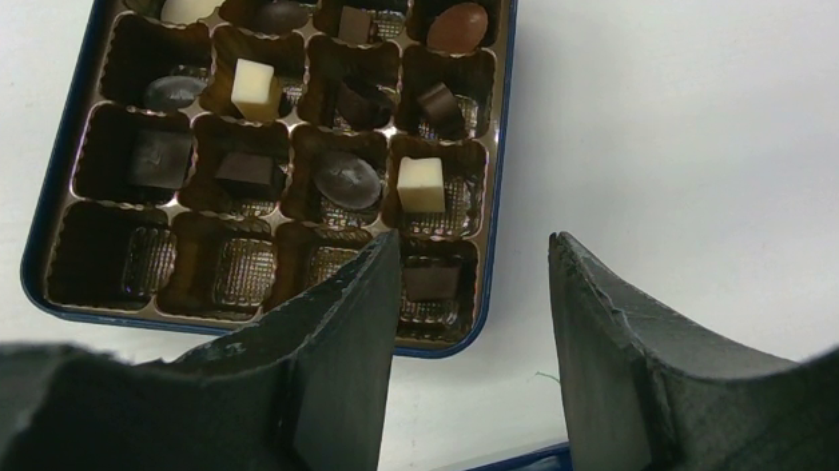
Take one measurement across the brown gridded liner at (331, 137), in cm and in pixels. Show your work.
True span ≈ 17.5 cm
Edges: (84, 115), (496, 153)
Apparent span = sqrt((496 - 84)^2 + (153 - 115)^2) = 414 px
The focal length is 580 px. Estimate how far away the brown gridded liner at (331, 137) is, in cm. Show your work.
Depth = focal length * true span / apparent span = 580 * 17.5 / 414 = 24.5 cm
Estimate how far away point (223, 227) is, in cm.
26.1
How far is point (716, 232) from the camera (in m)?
0.30
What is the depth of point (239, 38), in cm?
26.6
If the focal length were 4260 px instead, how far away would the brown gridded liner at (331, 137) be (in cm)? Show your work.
Depth = focal length * true span / apparent span = 4260 * 17.5 / 414 = 180.1 cm
